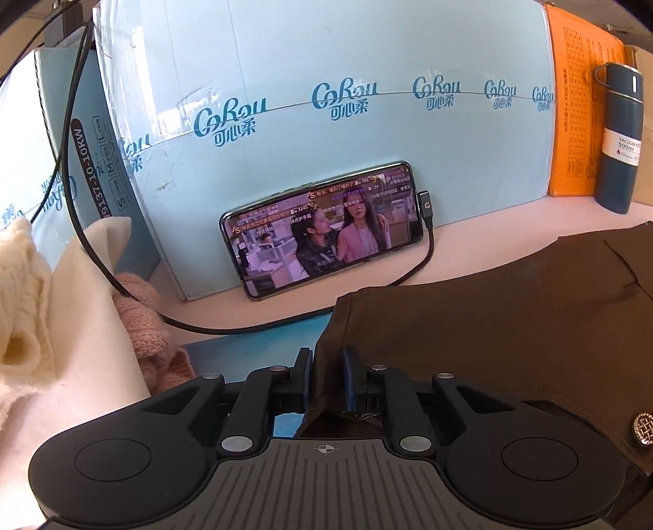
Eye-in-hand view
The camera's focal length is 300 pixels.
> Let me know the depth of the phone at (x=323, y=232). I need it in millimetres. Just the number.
242
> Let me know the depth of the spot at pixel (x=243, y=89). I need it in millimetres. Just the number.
179
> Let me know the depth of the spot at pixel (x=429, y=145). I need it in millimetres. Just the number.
246
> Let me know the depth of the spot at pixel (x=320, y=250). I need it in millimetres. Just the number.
246
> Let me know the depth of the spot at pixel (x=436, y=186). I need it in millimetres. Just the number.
271
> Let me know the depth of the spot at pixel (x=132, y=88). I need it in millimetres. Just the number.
149
